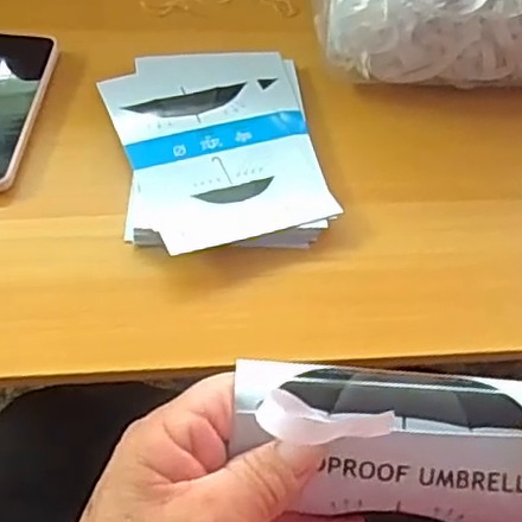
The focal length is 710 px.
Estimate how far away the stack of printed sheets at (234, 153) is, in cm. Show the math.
Opposite edges: (126, 208), (341, 208)
Actual size ≈ 15.6 cm
Size in the image = 341 - 126 = 215 px
Distance from the camera = focal length × actual size / size in the image = 710 × 15.6 / 215 = 51.5 cm
